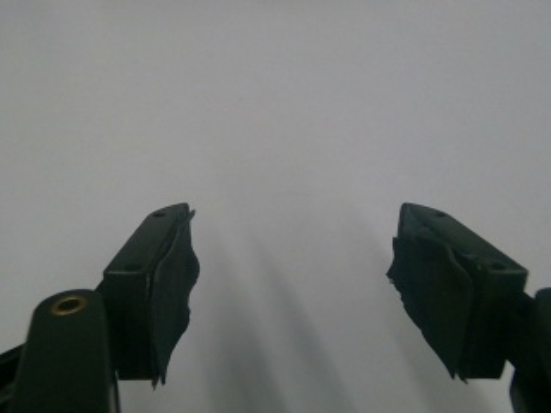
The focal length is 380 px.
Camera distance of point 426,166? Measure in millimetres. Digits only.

186

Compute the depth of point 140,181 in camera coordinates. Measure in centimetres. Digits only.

15.4

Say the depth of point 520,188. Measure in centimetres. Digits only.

18.8

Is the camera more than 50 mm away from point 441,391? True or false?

True.

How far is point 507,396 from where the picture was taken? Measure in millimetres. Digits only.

121

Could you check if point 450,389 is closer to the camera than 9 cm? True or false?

False.

